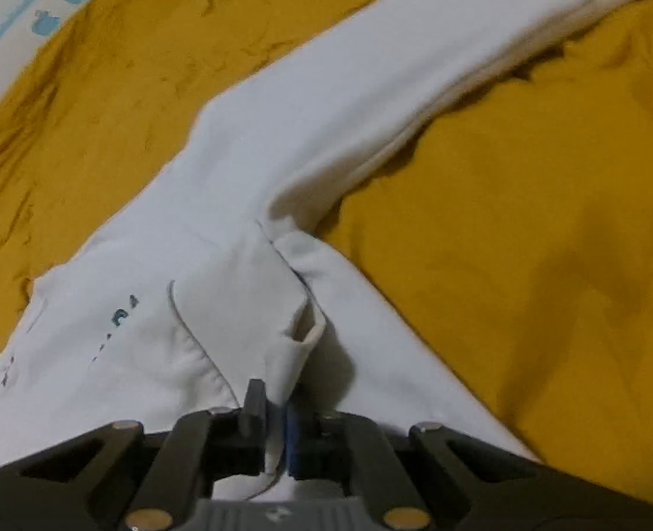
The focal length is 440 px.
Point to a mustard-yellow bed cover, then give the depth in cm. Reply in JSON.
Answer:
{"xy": [578, 224], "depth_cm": 12.1}

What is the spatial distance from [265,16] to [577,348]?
0.48 metres

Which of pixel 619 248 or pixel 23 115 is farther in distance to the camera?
pixel 23 115

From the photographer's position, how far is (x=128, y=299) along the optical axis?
272 mm

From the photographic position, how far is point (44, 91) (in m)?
1.21

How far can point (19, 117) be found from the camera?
3.875 feet

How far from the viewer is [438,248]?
6.03 inches

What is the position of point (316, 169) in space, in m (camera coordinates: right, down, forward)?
(-0.004, -0.043, 0.195)

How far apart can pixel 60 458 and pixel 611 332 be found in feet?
0.45

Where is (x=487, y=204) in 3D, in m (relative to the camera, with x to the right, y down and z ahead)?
(0.058, -0.022, 0.150)

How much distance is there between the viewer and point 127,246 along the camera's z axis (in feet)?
1.04

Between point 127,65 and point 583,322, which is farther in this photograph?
point 127,65

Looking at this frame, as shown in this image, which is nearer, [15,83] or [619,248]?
[619,248]

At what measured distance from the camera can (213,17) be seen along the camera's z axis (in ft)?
2.03

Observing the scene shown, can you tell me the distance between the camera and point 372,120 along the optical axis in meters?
0.20

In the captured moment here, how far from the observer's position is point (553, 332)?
0.11 m

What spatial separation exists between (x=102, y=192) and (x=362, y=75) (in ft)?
1.14

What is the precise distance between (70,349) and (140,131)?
0.29 m

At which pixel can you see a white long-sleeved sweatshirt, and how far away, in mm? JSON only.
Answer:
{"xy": [180, 224], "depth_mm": 281}
